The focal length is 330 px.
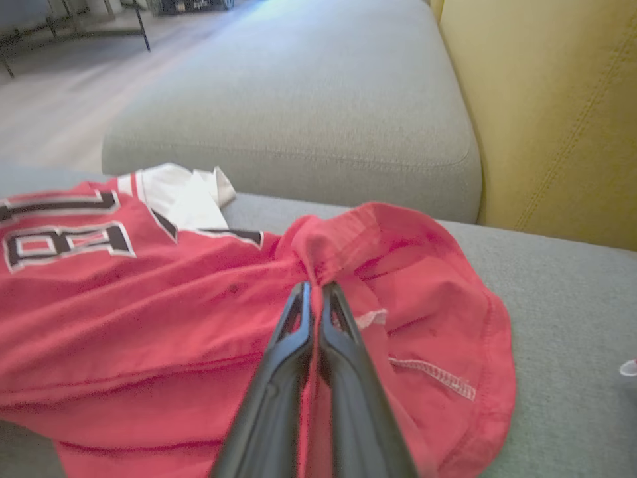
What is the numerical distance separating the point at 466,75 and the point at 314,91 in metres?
0.343

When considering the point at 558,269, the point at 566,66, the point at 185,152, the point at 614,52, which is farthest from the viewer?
the point at 185,152

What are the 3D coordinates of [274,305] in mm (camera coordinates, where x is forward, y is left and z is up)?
(156, 21, -32)

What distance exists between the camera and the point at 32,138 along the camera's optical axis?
3.834 ft

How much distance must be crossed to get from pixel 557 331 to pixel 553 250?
0.091 metres

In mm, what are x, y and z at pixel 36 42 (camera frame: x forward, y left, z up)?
(2084, 1820, 1270)

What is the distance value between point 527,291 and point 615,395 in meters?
0.073

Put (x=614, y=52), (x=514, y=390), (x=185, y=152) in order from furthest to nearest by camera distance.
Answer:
(x=185, y=152)
(x=614, y=52)
(x=514, y=390)

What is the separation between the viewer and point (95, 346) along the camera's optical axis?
0.126m

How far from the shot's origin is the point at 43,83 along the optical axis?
157.4 cm

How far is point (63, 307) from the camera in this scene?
12.9 centimetres

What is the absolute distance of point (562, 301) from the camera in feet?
0.680

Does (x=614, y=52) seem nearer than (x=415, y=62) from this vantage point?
Yes

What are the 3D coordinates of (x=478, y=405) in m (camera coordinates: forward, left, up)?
(0.146, -0.074, -0.077)

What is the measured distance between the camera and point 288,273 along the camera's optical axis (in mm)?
166

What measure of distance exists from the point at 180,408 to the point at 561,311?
222mm

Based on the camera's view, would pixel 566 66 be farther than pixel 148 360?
Yes

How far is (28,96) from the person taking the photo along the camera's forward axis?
1.466m

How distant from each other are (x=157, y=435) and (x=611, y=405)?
213 mm

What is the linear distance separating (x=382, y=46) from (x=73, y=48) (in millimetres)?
2231

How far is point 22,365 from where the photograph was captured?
0.113 m

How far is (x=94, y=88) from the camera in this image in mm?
1505
